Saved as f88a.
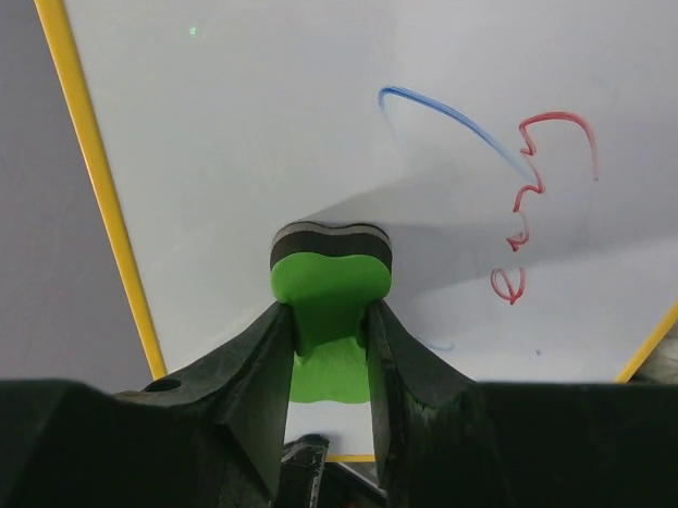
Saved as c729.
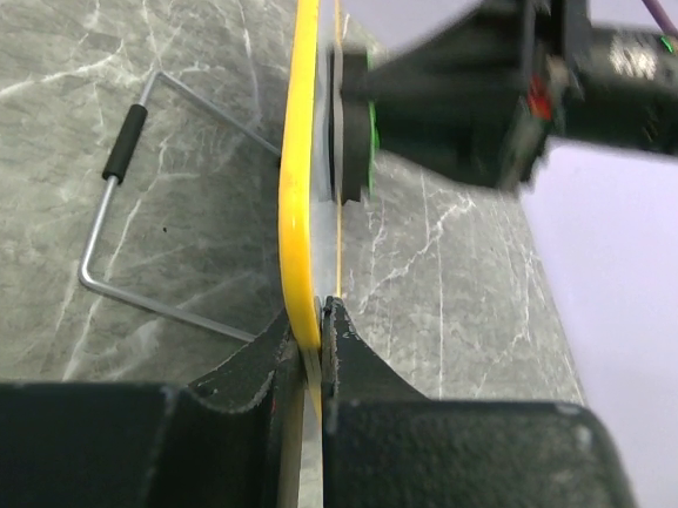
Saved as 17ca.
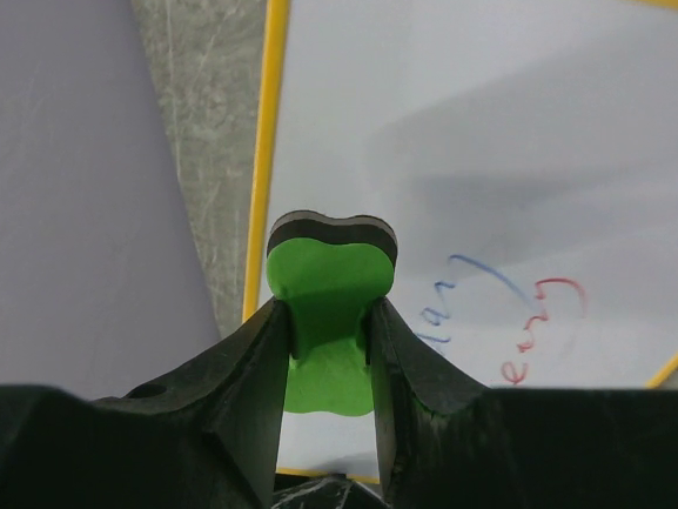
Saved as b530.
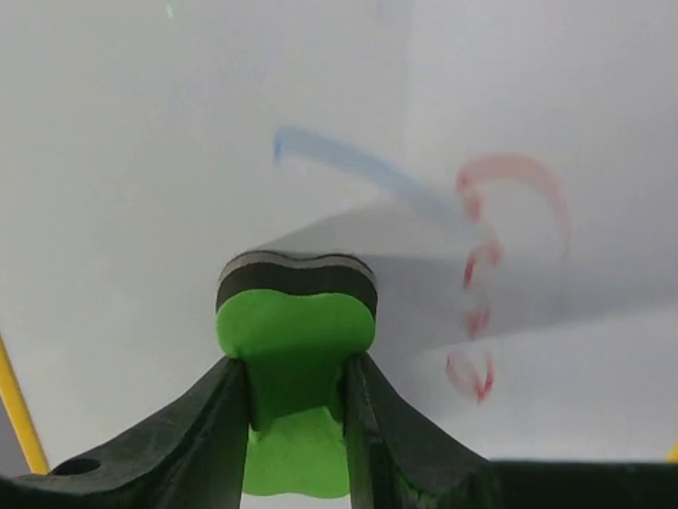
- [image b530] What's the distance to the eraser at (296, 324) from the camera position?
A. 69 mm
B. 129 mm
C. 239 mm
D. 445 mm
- B. 129 mm
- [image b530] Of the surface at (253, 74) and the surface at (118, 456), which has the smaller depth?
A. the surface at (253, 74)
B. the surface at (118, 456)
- B. the surface at (118, 456)
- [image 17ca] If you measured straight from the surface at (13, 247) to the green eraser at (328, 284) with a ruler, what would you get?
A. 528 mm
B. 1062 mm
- A. 528 mm
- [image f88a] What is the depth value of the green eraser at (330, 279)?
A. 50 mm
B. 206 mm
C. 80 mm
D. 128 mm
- D. 128 mm
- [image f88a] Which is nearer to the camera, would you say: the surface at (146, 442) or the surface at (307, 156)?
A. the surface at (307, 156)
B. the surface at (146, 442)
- B. the surface at (146, 442)
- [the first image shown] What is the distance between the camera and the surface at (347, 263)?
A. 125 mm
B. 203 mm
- A. 125 mm
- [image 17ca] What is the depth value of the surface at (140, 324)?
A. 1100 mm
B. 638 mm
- B. 638 mm
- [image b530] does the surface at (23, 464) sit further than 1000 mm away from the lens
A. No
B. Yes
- A. No
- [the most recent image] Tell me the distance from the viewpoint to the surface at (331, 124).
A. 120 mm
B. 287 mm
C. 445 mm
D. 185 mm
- A. 120 mm
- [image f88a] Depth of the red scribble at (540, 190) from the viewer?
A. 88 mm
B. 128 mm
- B. 128 mm
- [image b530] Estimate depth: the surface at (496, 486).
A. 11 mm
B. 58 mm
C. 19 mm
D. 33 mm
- D. 33 mm
